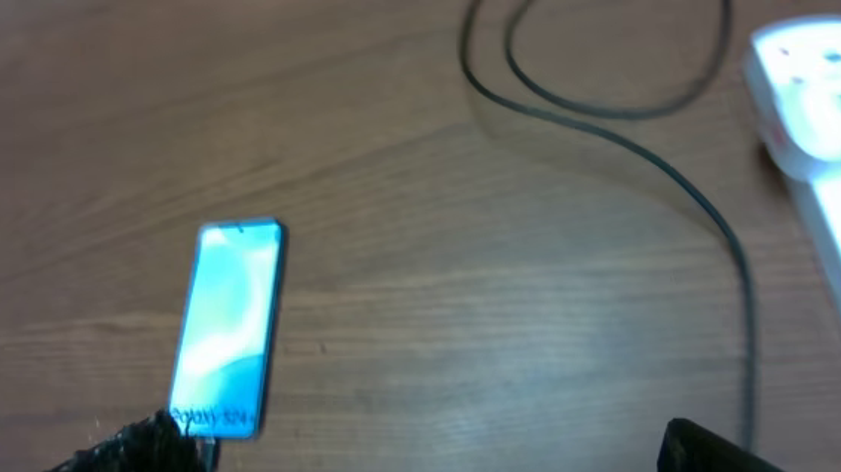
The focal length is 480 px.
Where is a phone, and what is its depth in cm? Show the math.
Position in the image: (216, 402)
Endpoints: (211, 436), (243, 221)
Size in pixels = √((243 - 211)² + (436 - 221)²) = 217 px
Real size ≈ 16.0 cm
Distance from the camera = focal length · real size / size in pixels = 480 · 16.0 / 217 = 35.4 cm
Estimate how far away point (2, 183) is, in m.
0.483
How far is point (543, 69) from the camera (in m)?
0.366
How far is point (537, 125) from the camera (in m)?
0.351
